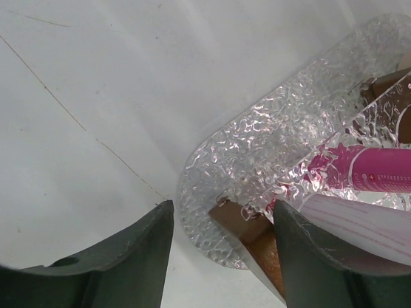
Operator: What about the pink tube at <407, 172>, within 20 cm of the jaw tips? Return a boolean.
Robot: True
